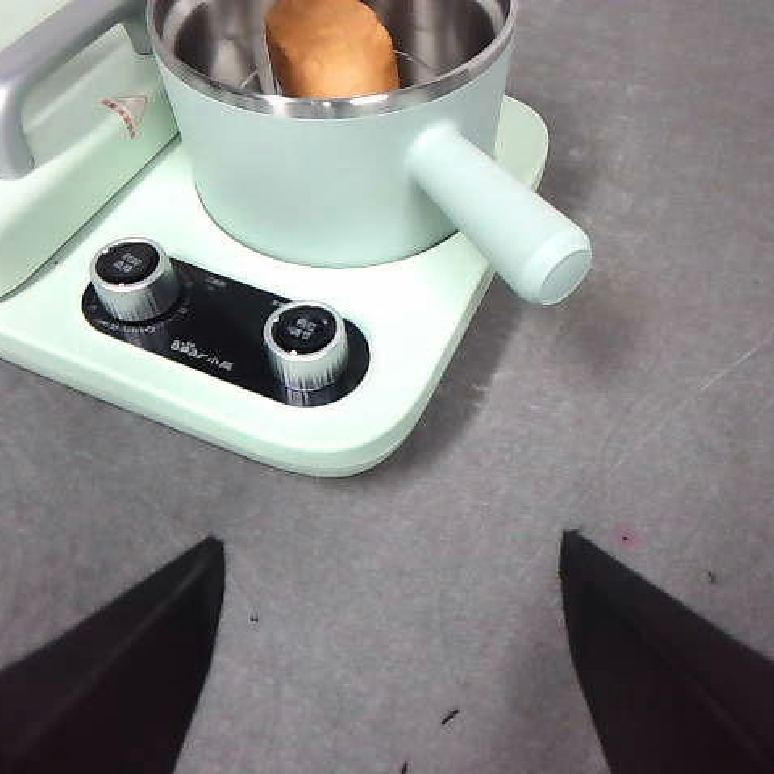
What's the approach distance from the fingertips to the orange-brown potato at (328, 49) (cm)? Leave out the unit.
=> 22.4
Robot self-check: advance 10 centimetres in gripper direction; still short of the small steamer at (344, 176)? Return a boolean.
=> True
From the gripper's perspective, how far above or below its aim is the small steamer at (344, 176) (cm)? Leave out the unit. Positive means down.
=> -4.4
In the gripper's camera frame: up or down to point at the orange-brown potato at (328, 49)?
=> up
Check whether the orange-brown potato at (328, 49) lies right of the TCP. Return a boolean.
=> False
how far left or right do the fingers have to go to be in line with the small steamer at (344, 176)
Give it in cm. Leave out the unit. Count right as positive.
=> -1.9
